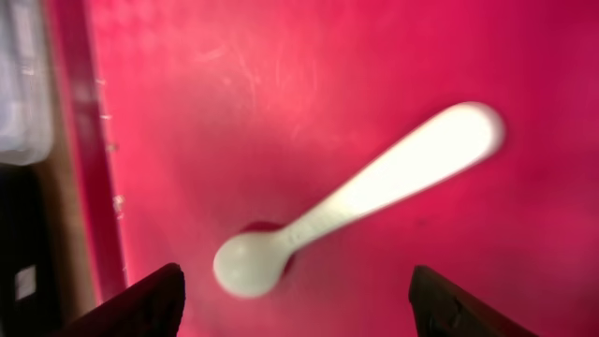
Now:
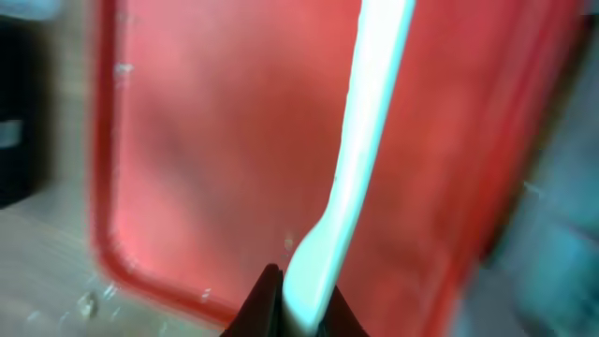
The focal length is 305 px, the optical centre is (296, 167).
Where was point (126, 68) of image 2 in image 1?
[118, 200]
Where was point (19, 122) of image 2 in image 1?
[33, 266]
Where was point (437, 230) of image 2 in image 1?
out of view
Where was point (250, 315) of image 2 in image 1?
on the gripper
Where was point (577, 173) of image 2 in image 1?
out of view
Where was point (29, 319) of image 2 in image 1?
out of view
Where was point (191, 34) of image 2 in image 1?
[172, 153]
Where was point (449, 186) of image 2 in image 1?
out of view
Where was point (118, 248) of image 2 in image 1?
out of view
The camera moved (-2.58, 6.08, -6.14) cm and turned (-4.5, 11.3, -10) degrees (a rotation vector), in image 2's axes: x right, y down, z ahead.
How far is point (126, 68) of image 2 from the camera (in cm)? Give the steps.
Match in image 1: (118, 200)
Lens distortion: small
Corrected for the turn = (118, 200) rotated by (4.5, -11.3, 10) degrees = (25, 137)
Parallax in x = 25 - 126 = -101 px
Pixels from centre = 25 - 296 = -271 px
Depth = (focal length · move right - pixels from centre · move ahead) / parallax = (305 · (-2.58) - (-271) · (-6.14)) / (-101) = (-786.9 - 1663.94) / (-101) = -2450.84 / (-101) = 24.3 cm
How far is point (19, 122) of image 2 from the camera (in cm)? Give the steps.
Match in image 1: (33, 266)
Lens distortion: small
Corrected for the turn = (33, 266) rotated by (4.5, -11.3, 10) degrees = (-104, 197)
Parallax in x = -104 - 19 = -123 px
Pixels from centre = -104 - 296 = -400 px
Depth = (focal length · move right - pixels from centre · move ahead) / parallax = (305 · (-2.58) - (-400) · (-6.14)) / (-123) = (-786.9 - 2456) / (-123) = -3242.9 / (-123) = 26.4 cm
